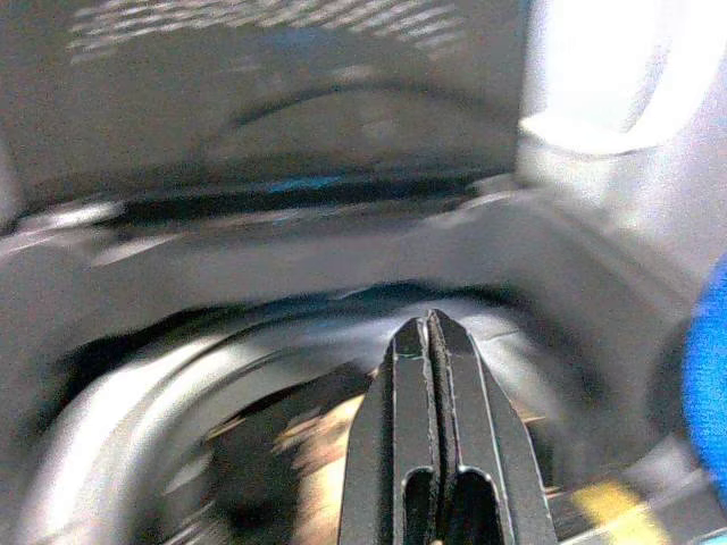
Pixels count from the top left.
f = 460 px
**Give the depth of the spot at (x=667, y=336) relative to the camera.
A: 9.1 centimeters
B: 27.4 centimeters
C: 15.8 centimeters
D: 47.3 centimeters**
B

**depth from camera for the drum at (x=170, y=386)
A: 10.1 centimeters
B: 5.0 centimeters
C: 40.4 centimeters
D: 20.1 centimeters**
C

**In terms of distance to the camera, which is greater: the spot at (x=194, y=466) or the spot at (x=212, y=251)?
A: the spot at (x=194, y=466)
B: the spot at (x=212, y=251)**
A

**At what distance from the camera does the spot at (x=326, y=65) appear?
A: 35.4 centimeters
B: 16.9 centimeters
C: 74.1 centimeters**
A

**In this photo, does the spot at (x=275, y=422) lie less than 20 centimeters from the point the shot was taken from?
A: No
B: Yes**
A

